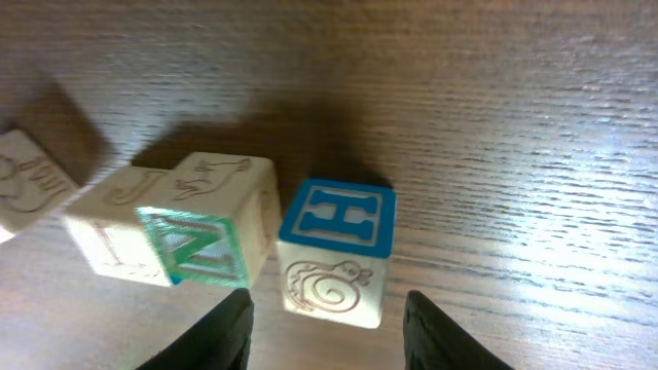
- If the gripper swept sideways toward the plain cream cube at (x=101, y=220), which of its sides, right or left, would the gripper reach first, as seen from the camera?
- right
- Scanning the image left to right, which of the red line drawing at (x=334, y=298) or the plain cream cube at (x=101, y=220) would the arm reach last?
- the red line drawing
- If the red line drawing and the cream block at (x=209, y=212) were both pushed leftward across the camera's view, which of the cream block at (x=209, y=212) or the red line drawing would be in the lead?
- the cream block
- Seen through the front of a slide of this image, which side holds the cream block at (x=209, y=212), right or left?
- left
